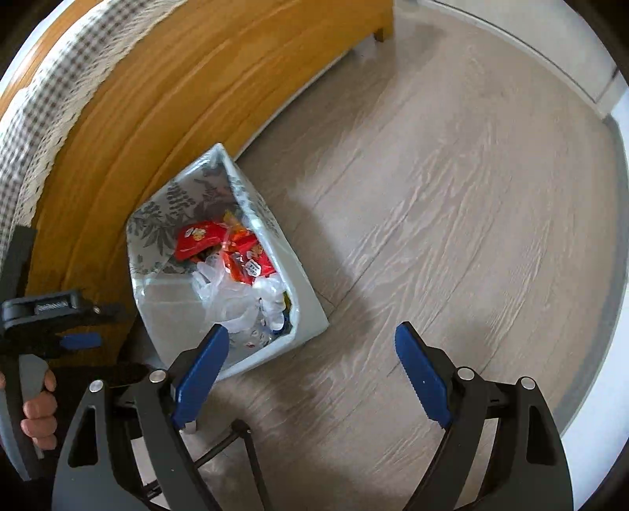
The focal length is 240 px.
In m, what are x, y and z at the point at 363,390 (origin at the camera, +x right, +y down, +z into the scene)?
(0.092, 0.239, 0.400)

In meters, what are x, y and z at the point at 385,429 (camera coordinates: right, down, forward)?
(0.140, 0.325, 0.376)

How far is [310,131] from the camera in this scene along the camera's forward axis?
1.658 feet

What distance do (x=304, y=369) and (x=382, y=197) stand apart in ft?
1.19

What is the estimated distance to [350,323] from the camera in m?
0.43

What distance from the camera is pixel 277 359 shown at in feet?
1.46

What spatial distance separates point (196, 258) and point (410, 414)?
512 mm

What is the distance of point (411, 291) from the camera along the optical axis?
409 mm

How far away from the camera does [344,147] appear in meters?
0.48

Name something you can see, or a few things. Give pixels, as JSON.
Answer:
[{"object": "checked bedspread", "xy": [39, 110]}, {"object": "bin", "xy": [307, 299]}]

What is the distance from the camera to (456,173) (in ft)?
1.36

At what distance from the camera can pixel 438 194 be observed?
0.42 meters

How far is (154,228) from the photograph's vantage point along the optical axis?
0.37 meters

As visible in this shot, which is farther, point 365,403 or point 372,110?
point 372,110

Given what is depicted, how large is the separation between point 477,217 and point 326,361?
40.7cm

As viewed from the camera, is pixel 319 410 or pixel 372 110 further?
pixel 372 110

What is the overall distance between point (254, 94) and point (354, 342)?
1.688 ft
